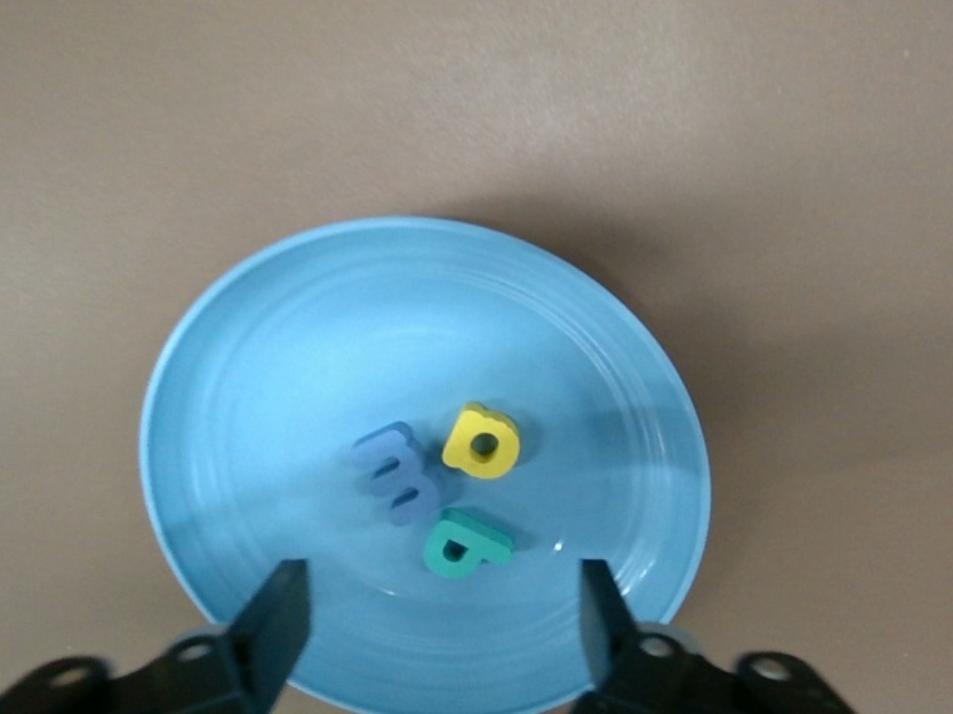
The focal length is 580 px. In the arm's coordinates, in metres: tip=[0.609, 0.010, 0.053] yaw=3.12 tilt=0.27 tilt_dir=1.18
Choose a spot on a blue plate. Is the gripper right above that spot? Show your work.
Blue plate: pixel (298, 342)
Going straight down, the gripper lands at: (467, 482)
Error right in the image ≈ -0.058 m
Error up in the image ≈ 0.054 m
Image right, in the arm's axes = (cos(yaw), sin(yaw)) = (cos(3.12), sin(3.12)) = (-1.000, 0.022)
Image up, in the arm's axes = (-sin(yaw), cos(yaw)) = (-0.022, -1.000)
Move = error right * image right + error up * image up = -0.058 * (-1.000, 0.022) + 0.054 * (-0.022, -1.000) = (0.057, -0.055) m
Goal = tip + move = (0.609, 0.010) + (0.057, -0.055) = (0.666, -0.045) m
Length of the move = sqrt(0.057^2 + (-0.055)^2) = 0.079 m
Lined up (within 0.02 m)? 0.079 >= 0.02, so no
